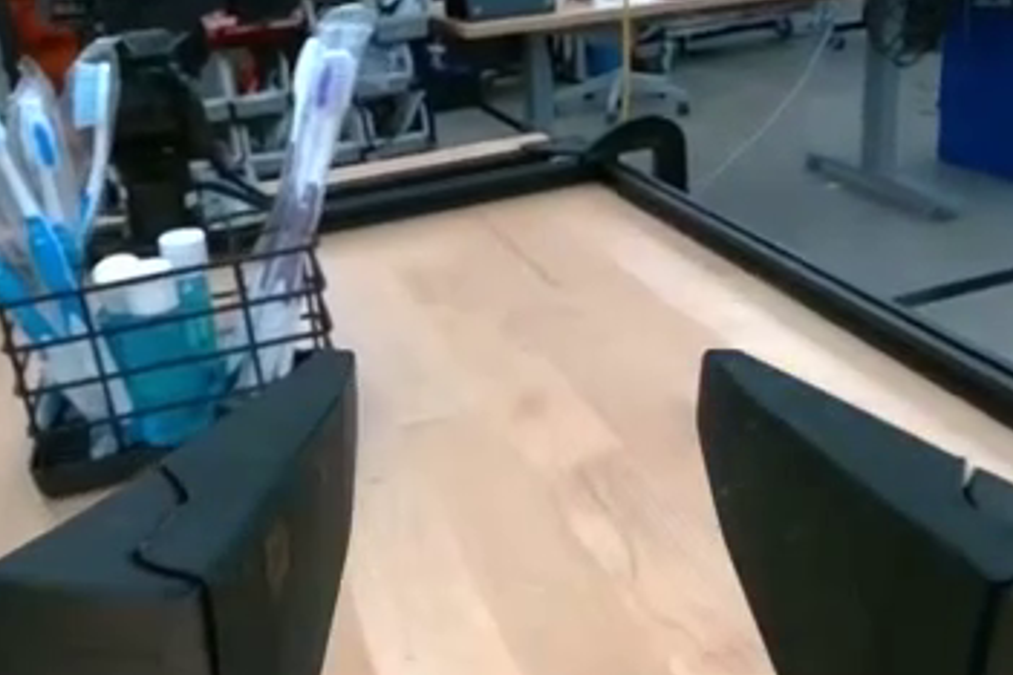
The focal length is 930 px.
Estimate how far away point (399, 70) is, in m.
2.322
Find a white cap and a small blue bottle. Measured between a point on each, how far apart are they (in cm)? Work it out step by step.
White cap: at (186, 240), depth ≈ 45.9 cm
Small blue bottle: at (139, 307), depth ≈ 43.1 cm
Gap in the image plane ≈ 3.3 cm
Depth gap = 45.9 - 43.1 = 2.8 cm
Straight-line distance = sqrt(gap in the image plane^2 + depth gap^2) = sqrt(3.3^2 + 2.8^2) = 4.3 cm
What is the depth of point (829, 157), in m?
3.288
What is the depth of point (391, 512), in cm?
40.2
